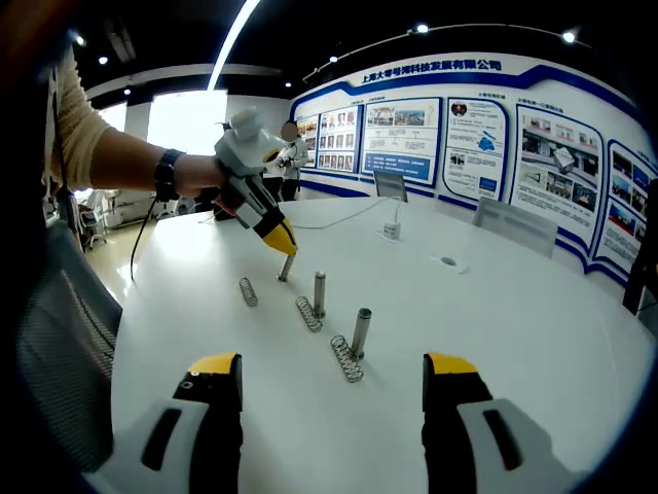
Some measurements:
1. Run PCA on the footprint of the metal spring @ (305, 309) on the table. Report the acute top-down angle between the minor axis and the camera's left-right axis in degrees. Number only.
28
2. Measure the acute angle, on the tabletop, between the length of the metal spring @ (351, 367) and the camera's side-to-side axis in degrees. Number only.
70
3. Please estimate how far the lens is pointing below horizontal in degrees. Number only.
22
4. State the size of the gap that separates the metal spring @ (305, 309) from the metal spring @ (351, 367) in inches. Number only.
0.8
